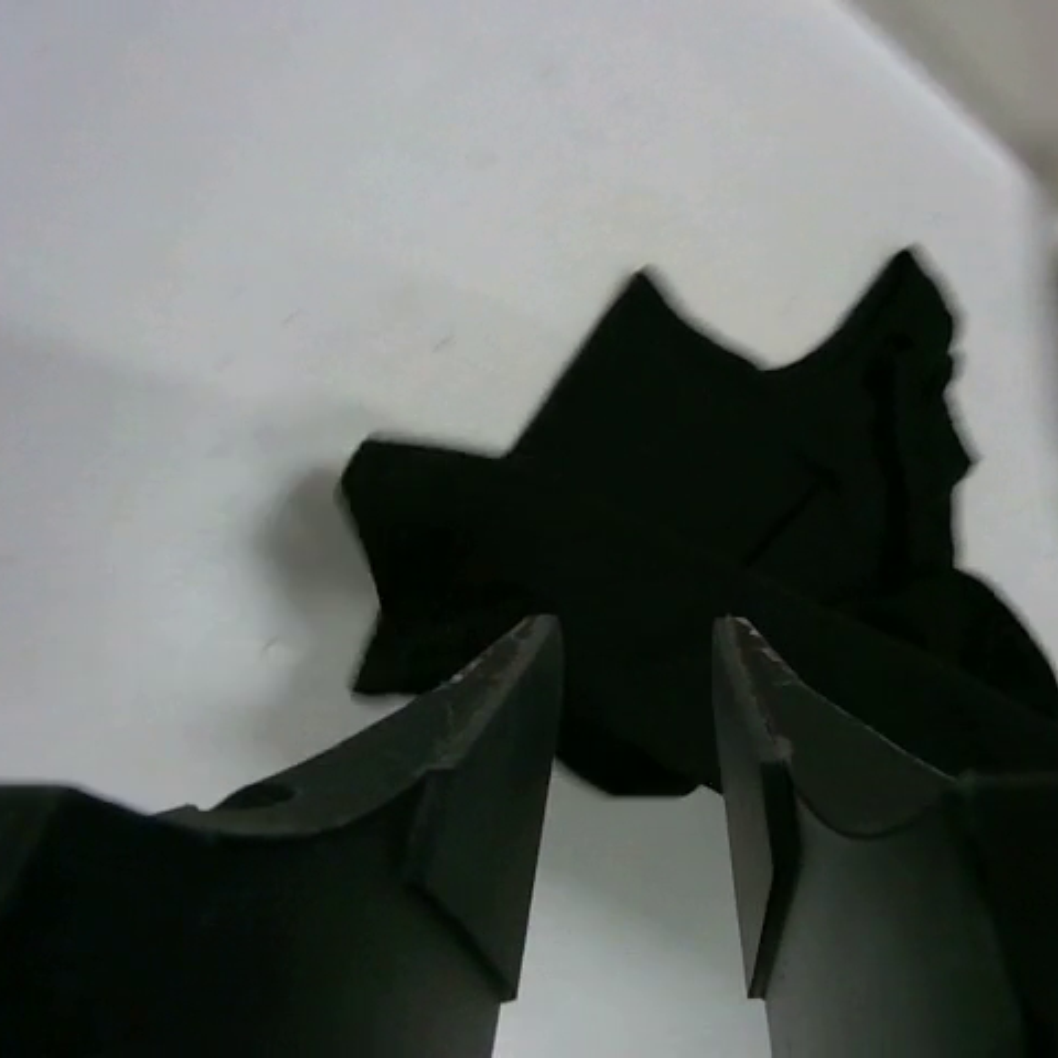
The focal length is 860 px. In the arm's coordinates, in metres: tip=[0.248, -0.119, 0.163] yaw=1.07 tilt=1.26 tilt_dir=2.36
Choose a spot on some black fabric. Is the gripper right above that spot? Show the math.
Black fabric: pixel (684, 486)
Going straight down, the gripper lands at: (311, 701)
Error right in the picture ≈ 0.153 m
Error up in the picture ≈ 0.103 m
Picture right, in the arm's axes = (cos(yaw), sin(yaw)) = (cos(1.07), sin(1.07)) = (0.480, 0.877)
Picture up, in the arm's axes = (-sin(yaw), cos(yaw)) = (-0.877, 0.480)
Move = error right * picture right + error up * picture up = 0.153 * (0.480, 0.877) + 0.103 * (-0.877, 0.480) = (-0.017, 0.184) m
Target = tip + move = (0.248, -0.119) + (-0.017, 0.184) = (0.231, 0.065) m
Length of the move = sqrt((-0.017)^2 + 0.184^2) = 0.185 m
Lined up (within 0.02 m)? 0.185 >= 0.02, so no
